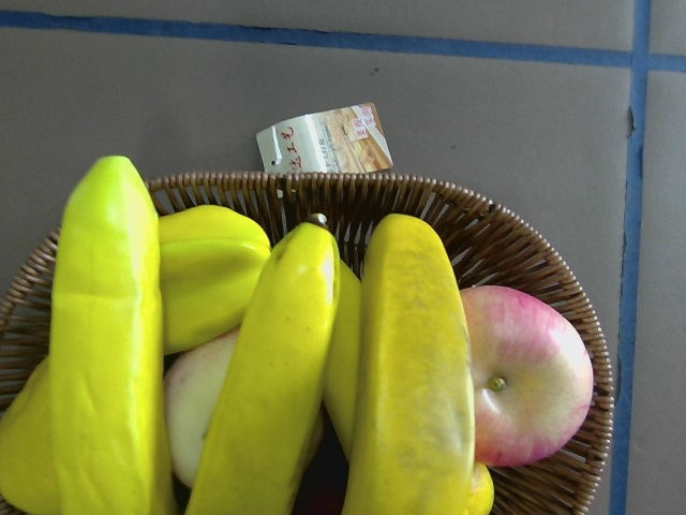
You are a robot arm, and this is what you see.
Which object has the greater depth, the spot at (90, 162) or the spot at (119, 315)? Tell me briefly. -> The spot at (90, 162) is further.
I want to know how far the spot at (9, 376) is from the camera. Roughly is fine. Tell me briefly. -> It's about 25 cm away.
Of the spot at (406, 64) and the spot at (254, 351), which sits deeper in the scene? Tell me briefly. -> The spot at (406, 64) is the farther one.
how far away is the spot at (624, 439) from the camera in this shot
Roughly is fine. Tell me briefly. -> That's 29 cm.
